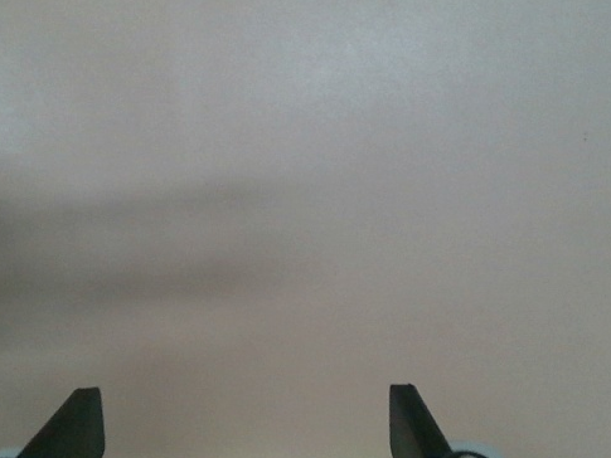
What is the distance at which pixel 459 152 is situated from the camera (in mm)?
583

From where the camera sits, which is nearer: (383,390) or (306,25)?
(306,25)

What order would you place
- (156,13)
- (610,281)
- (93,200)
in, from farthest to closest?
(610,281) > (93,200) > (156,13)

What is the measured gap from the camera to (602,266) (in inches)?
24.51

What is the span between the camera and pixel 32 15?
0.53 metres

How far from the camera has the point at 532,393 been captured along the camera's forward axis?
661mm

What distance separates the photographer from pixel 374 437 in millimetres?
669

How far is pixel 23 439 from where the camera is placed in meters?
0.65

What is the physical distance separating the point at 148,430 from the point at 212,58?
0.49 meters

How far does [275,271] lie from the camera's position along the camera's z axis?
609mm

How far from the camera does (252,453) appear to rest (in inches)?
26.29

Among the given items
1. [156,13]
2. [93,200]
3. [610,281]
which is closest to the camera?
[156,13]

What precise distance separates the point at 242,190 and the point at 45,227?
249 millimetres

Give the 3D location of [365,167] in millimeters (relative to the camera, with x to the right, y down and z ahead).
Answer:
(71, -73, 583)

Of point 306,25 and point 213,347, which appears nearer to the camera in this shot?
point 306,25

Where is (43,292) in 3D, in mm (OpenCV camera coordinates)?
(-334, 81, 604)

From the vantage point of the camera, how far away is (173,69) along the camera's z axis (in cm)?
54.7

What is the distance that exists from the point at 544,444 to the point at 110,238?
25.06 inches

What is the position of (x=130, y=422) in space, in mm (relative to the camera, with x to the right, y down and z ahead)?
(-237, 261, 650)

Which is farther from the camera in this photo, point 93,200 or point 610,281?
point 610,281

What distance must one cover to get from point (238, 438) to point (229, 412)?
0.04 metres

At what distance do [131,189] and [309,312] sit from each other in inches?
10.55

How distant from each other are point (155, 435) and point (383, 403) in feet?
1.02
